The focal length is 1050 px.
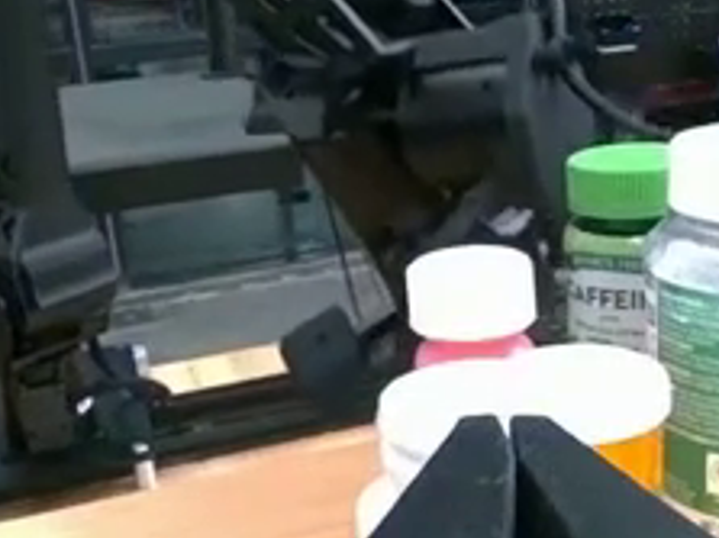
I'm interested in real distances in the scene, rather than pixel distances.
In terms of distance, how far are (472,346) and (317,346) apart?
0.875ft

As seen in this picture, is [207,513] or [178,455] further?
[178,455]

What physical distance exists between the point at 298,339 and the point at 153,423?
184mm

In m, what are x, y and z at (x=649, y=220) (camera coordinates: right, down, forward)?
(0.095, -0.016, 0.338)

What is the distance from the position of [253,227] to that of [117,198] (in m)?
2.615

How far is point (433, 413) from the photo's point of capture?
0.711 feet

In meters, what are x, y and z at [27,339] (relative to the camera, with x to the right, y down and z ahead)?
(-0.197, 0.043, 0.638)

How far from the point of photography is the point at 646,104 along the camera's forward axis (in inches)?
95.04

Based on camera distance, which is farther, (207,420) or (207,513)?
(207,420)

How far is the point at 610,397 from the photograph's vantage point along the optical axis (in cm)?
24.3

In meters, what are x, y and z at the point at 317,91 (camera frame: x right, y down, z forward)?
(-0.018, -0.081, 0.483)

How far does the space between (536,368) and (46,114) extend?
0.439 meters

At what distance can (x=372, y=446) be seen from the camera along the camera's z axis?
0.380 metres

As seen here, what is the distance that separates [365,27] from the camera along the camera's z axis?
1.509 ft

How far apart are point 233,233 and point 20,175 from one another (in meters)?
3.034

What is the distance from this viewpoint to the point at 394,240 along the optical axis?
0.501 meters

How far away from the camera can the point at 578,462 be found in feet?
0.297

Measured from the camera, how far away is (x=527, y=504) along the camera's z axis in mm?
86

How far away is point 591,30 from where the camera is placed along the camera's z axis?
2.340 metres

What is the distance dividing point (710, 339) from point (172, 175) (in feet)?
2.756
